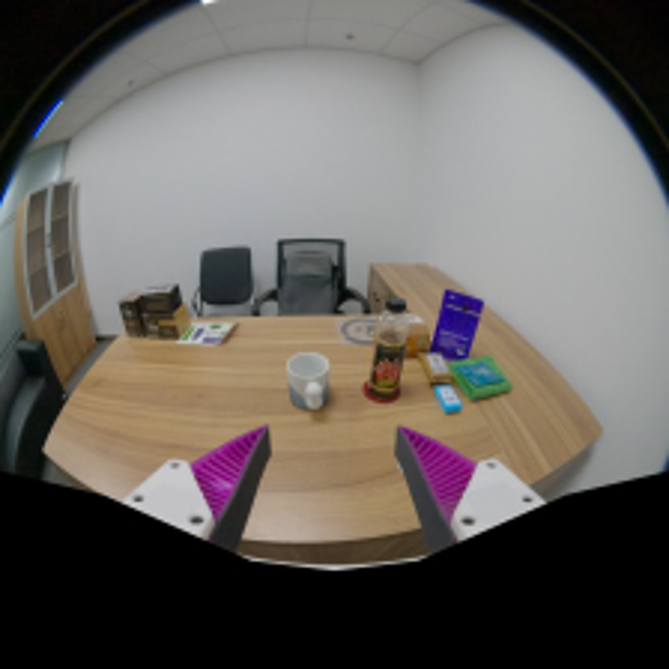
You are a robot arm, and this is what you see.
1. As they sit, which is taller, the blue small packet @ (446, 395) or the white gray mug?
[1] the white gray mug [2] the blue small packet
1
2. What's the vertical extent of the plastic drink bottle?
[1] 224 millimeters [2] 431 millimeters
1
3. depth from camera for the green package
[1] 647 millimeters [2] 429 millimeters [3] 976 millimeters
1
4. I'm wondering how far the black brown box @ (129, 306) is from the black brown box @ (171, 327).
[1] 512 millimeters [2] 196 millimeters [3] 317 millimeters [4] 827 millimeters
2
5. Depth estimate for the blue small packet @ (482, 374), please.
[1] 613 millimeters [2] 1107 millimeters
1
